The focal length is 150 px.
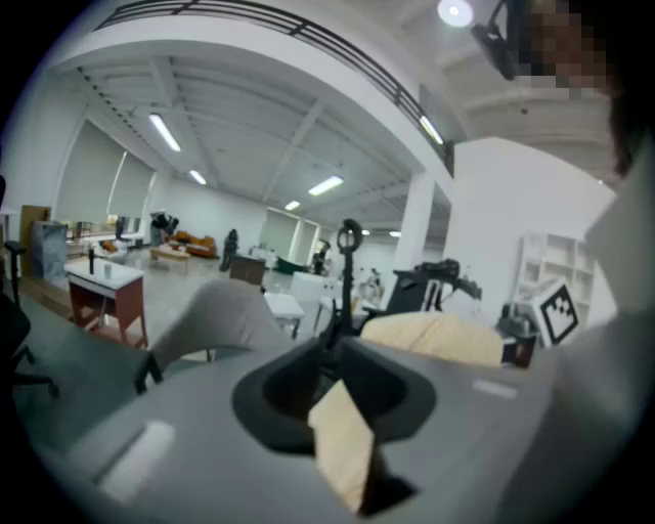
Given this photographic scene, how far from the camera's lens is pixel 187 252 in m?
4.187

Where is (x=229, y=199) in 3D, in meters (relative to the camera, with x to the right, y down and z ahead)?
(-3.512, -2.249, 4.721)

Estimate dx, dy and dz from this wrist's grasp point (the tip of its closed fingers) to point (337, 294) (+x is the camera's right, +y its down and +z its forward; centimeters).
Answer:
(23.8, 86.1, 420.0)

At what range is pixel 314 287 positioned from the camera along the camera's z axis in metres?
3.908

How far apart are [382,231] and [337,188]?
2797 mm

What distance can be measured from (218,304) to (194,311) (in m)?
0.089

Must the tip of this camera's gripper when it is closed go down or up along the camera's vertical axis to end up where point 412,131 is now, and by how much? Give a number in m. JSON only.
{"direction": "up", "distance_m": 1.663}

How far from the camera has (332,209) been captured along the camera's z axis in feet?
15.186

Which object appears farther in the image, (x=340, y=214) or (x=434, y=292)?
(x=340, y=214)

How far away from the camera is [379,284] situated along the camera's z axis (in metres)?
5.511

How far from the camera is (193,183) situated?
4.034m

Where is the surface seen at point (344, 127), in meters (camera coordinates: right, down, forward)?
(0.206, -1.754, 1.624)

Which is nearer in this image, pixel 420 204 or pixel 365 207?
pixel 420 204

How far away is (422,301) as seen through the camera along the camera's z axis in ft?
3.487

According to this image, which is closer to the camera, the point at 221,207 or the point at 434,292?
the point at 434,292

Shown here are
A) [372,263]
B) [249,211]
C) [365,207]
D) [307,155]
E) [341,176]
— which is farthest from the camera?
[372,263]

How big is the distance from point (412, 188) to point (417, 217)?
45.1 cm

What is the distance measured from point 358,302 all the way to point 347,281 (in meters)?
0.847

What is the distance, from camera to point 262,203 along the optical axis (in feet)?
16.898

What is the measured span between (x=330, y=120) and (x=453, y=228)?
2.476 metres

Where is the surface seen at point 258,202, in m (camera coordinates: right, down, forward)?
(-2.525, -2.167, 5.075)

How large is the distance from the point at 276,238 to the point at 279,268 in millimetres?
1088

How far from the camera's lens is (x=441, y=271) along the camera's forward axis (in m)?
1.022

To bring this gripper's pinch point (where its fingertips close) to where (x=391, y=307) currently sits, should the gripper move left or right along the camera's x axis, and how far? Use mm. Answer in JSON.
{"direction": "right", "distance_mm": 543}

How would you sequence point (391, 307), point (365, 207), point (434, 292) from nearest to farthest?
point (434, 292) → point (391, 307) → point (365, 207)

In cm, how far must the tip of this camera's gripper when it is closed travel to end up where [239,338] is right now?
60.5

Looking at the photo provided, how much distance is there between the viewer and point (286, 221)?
532.0 centimetres
